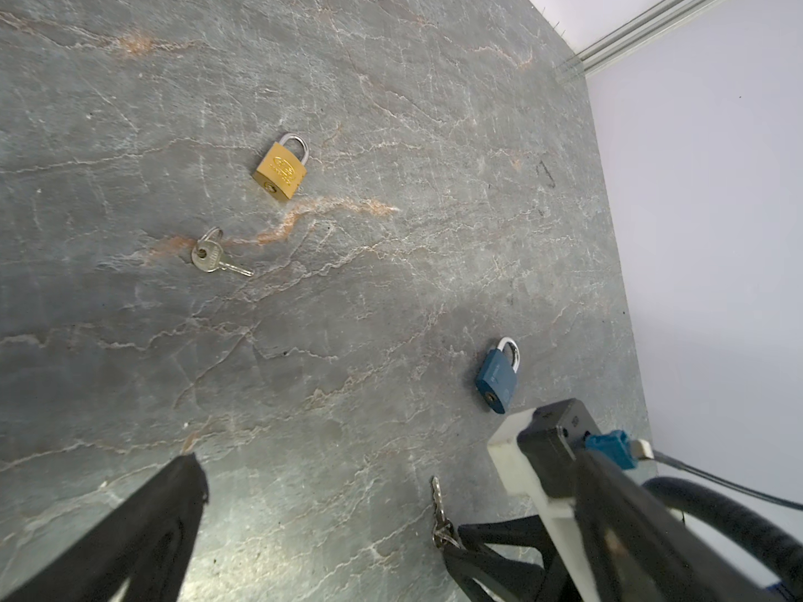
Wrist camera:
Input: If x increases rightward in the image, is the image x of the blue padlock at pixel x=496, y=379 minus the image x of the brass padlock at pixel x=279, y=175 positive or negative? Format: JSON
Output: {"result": "positive"}
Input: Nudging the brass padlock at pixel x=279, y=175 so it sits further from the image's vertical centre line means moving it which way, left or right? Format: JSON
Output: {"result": "left"}
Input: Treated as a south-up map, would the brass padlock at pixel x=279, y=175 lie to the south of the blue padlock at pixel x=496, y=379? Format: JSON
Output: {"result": "yes"}
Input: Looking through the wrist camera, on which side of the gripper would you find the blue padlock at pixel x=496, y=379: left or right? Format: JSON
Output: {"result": "right"}
